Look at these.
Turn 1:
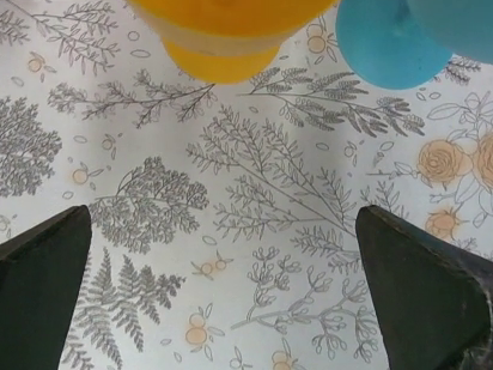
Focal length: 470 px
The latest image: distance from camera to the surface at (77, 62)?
274 mm.
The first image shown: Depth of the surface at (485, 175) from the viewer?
295 mm.
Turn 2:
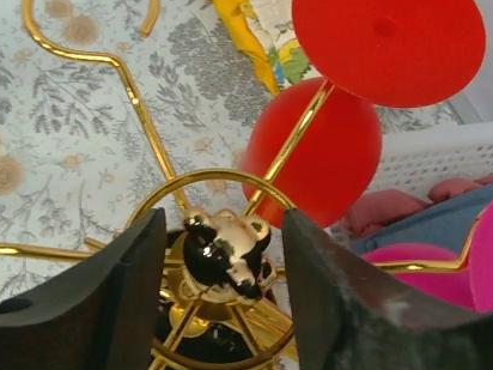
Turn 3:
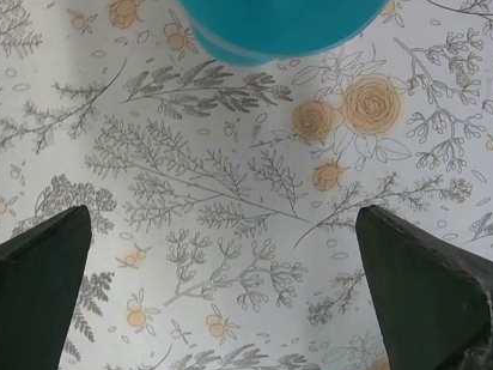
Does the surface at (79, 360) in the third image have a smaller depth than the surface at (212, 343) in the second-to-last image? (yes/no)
Yes.
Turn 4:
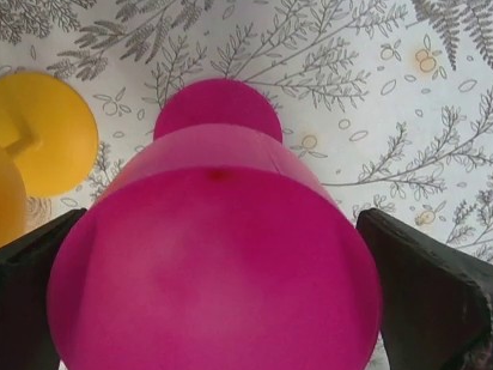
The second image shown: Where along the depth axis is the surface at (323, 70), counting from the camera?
164 mm.
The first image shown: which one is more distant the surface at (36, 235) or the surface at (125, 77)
The surface at (125, 77).
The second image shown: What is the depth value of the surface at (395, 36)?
171 mm.
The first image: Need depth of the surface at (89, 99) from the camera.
277 mm.
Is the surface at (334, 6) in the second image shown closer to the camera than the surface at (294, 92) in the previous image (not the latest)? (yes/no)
Yes.
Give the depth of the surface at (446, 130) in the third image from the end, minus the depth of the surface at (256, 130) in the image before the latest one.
86 mm.
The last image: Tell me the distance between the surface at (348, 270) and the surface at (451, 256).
25 mm.
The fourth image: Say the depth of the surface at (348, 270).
118 mm.
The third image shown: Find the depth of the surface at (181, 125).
310 mm.
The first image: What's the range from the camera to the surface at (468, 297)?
85 mm.
